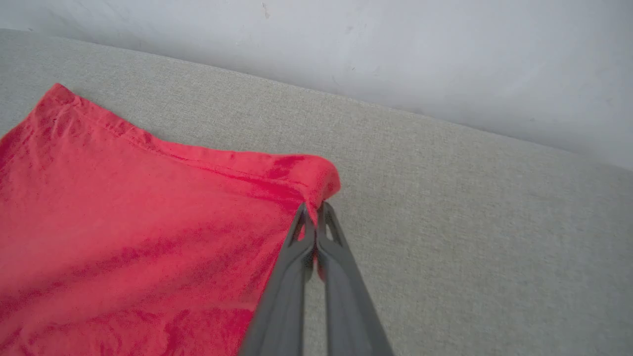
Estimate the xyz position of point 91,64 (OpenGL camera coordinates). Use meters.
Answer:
(-0.275, 0.139, -0.289)

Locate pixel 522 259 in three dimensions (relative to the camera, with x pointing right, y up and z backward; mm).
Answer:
(186, -74, -212)

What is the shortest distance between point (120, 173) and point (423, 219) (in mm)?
284

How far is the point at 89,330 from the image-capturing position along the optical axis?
173mm

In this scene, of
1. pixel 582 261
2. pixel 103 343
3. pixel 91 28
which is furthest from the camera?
pixel 91 28

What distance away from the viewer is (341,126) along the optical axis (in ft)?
0.841

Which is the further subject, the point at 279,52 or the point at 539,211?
the point at 279,52

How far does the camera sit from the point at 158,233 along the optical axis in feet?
0.646

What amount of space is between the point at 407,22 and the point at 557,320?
31.4 cm

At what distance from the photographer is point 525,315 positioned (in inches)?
7.66

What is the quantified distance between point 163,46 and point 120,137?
0.844 ft

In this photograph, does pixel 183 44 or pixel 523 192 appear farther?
pixel 183 44

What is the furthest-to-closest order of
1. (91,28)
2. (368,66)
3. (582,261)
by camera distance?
1. (91,28)
2. (368,66)
3. (582,261)

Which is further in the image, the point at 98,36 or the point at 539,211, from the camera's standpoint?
the point at 98,36

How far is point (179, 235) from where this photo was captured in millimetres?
198

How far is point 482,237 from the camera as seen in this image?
0.217 meters

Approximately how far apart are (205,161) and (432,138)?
9.11 inches

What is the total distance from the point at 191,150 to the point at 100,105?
0.129m

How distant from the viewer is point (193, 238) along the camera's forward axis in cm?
19.8

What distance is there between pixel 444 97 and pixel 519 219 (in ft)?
0.637

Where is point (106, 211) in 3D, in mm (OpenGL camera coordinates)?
(-182, -30, -208)

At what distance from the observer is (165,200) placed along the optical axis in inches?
8.42

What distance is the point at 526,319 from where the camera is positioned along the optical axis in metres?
0.194
